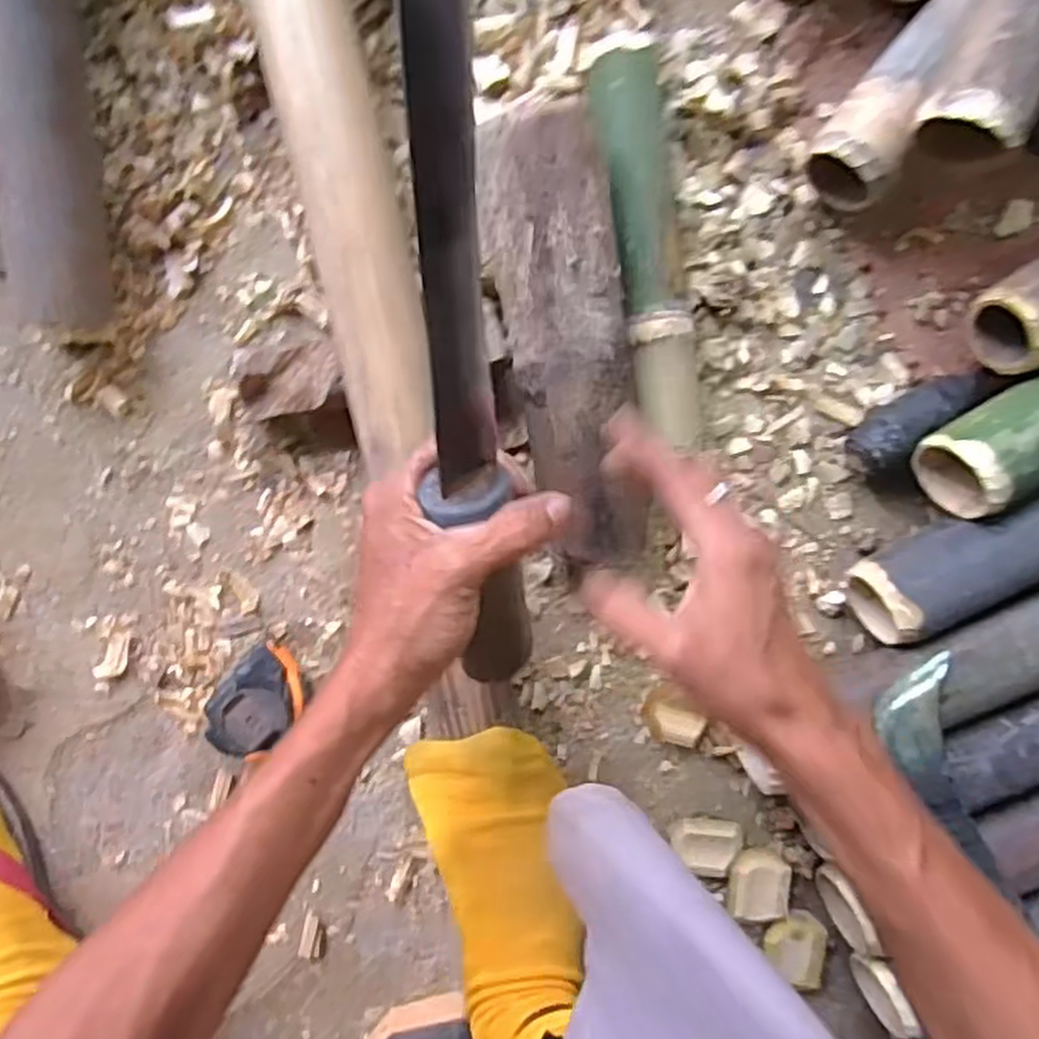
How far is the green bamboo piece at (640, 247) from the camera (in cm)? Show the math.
Opposite edges: (619, 46), (681, 448)
Physical size ~ 25.5 cm
Size in pixels = sqrt((681 - 619)**2 + (448 - 46)**2) = 407 px
Focal length ~ 800 px
Depth = focal length * physical size / size in pixels = 800 * 25.5 / 407 = 50.1 cm
